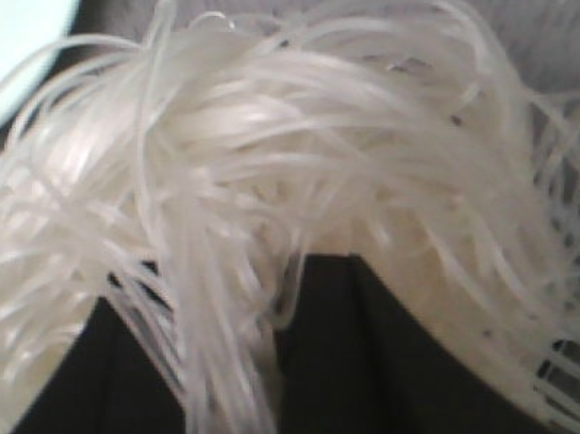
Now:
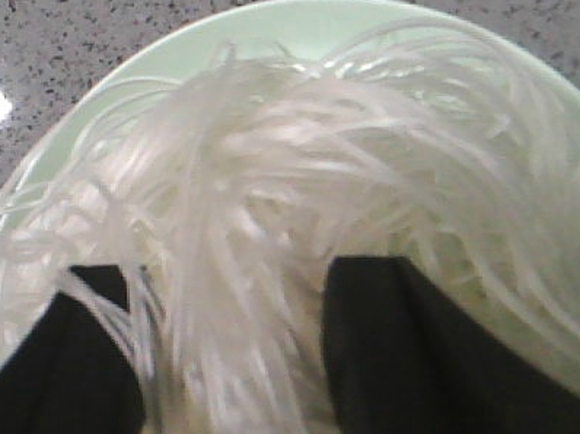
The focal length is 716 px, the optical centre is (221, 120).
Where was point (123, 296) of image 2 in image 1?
on the gripper
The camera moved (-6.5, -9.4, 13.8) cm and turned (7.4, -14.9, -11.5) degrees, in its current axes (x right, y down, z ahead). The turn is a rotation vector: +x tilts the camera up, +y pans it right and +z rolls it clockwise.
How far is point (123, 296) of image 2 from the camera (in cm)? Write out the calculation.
Same point in image 1: it moves with the camera, so can't triangulate
Depth by eye ≈ 10.0 cm
